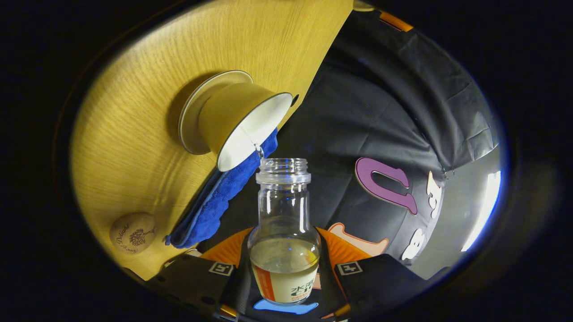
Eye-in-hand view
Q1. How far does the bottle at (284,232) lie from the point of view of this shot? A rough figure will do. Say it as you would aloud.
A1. nine centimetres

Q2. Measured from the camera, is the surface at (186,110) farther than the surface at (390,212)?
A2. no

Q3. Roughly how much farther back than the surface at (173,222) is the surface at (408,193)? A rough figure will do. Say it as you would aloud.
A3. twenty-eight centimetres

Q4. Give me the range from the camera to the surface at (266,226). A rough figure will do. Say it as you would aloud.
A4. ten centimetres

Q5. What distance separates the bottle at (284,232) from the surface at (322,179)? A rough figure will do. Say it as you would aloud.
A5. forty-four centimetres

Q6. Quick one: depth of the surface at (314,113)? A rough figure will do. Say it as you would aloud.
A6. fifty-three centimetres

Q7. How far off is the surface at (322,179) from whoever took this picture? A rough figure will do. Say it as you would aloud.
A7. fifty-two centimetres

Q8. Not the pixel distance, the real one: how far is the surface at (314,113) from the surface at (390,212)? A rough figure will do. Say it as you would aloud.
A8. fifty-nine centimetres

